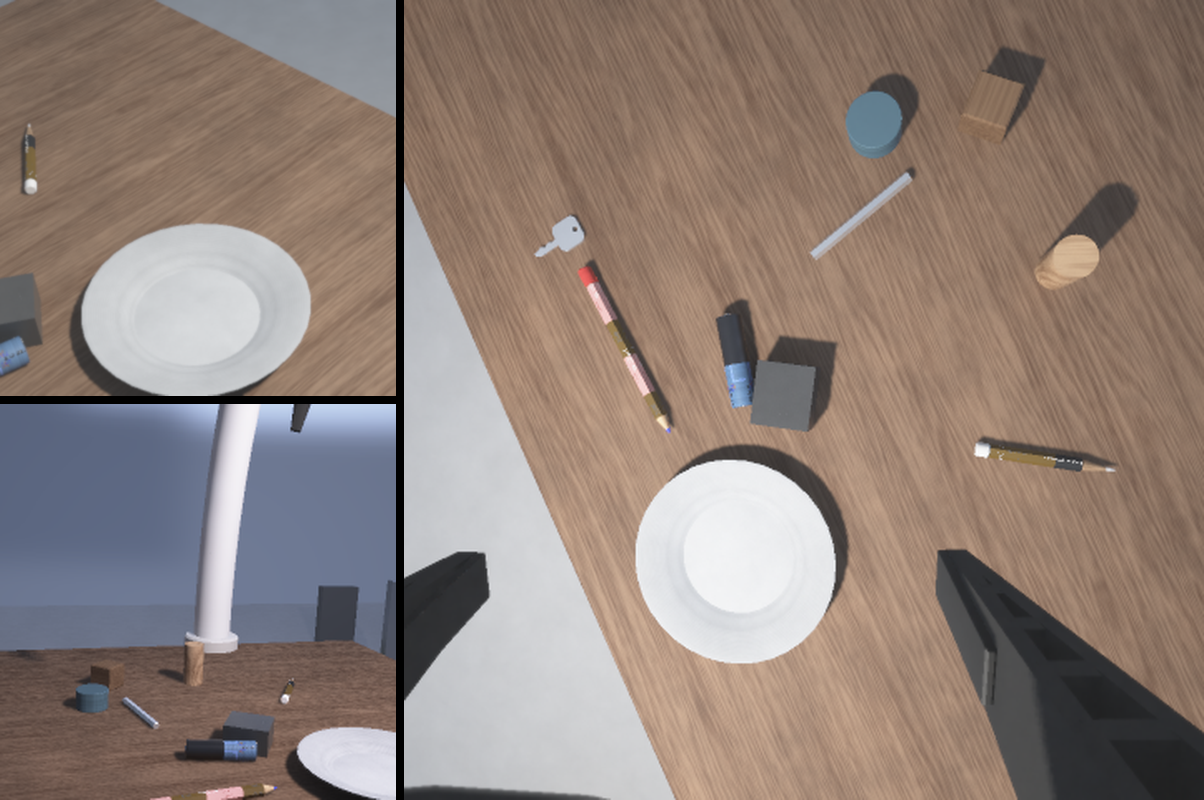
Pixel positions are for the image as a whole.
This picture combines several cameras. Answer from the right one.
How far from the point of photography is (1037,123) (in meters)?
0.430

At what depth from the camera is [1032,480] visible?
17.38 inches

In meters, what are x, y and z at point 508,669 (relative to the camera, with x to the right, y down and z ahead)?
(-0.595, 0.542, 1.297)

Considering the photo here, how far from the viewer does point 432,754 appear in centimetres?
133.4

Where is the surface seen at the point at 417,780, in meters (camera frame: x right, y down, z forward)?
(-0.804, 0.793, 1.342)

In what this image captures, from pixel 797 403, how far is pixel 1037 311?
6.78 inches

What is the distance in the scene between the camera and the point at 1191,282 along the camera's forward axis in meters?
0.420

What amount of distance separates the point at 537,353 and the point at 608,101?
193 mm

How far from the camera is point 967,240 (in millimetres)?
440

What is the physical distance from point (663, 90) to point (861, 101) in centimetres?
14.9

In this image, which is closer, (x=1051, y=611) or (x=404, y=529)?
(x=1051, y=611)

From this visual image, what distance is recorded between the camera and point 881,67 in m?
0.444

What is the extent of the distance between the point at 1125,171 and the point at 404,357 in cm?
134.2

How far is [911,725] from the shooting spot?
18.21 inches

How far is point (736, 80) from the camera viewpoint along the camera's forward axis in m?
0.460
